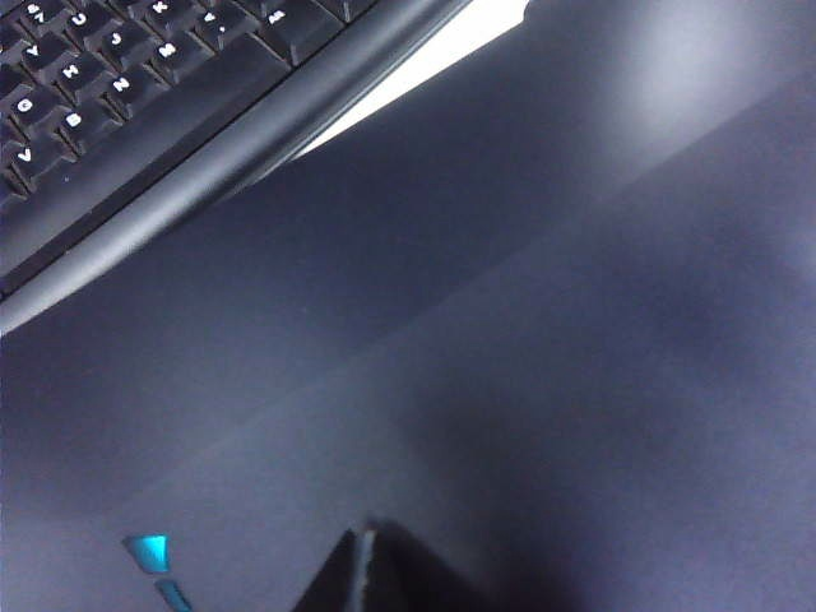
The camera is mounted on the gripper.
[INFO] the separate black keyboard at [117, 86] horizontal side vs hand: Left
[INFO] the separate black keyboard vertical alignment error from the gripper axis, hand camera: 0.05 metres up
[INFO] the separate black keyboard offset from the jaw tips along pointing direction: 0.13 metres
